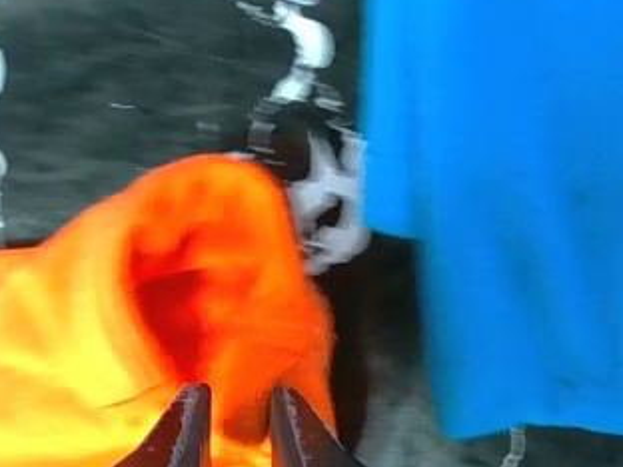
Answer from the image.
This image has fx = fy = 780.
What distance is the folded teal-blue t-shirt located at (620, 112) from the camera at, in mm? Use a full sentence. The z-distance from the camera to the folded teal-blue t-shirt located at (620, 112) is 129 millimeters.
What distance is the surface at (140, 168) from the camera at, in mm? Use a full sentence. The z-distance from the camera to the surface at (140, 168) is 176 millimeters.
What distance is the surface at (596, 50) from the camera at, in mm? Use a full sentence. The z-distance from the camera to the surface at (596, 50) is 127 millimeters.
